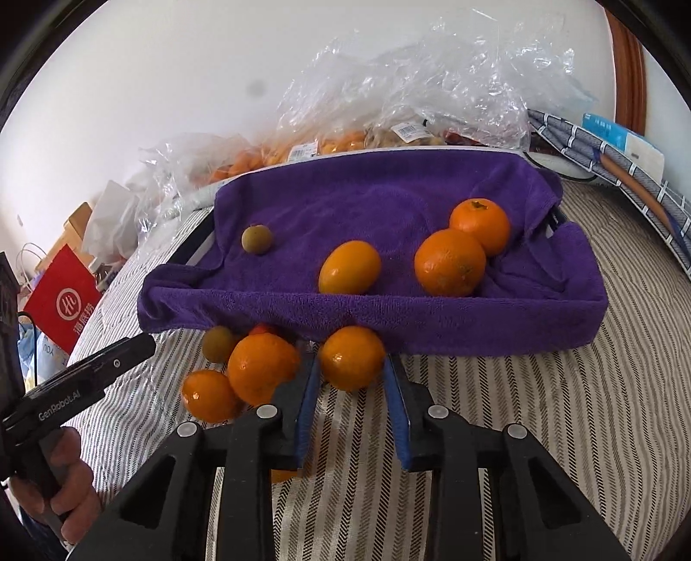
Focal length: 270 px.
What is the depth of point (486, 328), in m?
0.112
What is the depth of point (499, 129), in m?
0.228
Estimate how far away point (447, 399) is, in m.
0.117
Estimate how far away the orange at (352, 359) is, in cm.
12.7
